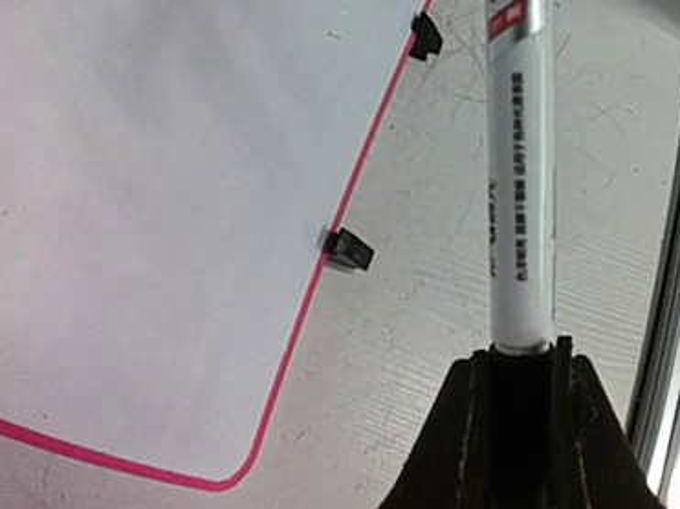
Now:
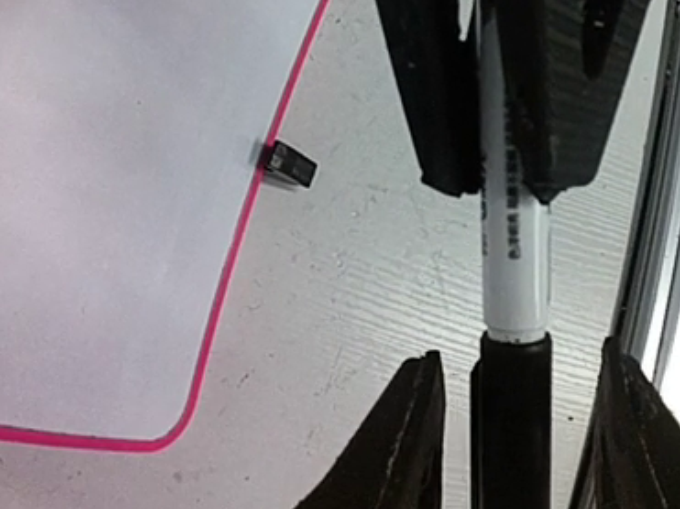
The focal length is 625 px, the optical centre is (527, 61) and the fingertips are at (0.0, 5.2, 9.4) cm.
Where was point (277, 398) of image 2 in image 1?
[329, 454]
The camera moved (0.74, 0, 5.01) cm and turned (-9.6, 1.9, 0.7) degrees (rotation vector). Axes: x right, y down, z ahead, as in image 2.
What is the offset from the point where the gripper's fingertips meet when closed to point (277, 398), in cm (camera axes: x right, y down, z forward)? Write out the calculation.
Same point in image 1: (329, 454)
Lens distortion: too large to triangulate
Estimated depth ~ 25.2 cm
Right of the camera ~ -11.9 cm
Down from the camera ~ 16.1 cm
From the fingertips = (right, down, depth) - fingertips = (-11.9, 16.1, 25.2) - (0.0, 5.2, 9.4) = (-11.9, 10.9, 15.8) cm
Is that point where the fingertips would close? no
